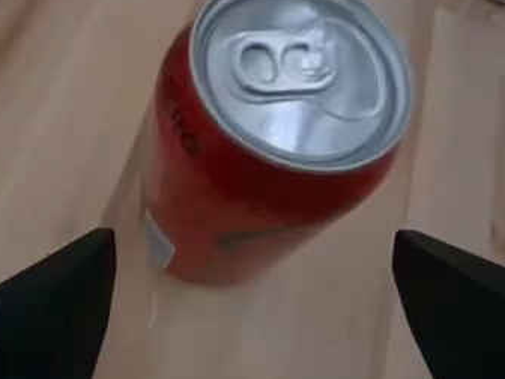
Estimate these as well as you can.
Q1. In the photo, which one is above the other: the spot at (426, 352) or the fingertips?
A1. The fingertips.

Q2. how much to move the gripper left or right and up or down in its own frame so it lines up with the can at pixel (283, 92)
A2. Right by 0.004 meters, up by 0.035 meters.

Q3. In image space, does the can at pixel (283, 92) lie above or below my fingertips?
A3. Above.

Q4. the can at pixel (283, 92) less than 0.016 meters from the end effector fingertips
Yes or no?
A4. No.

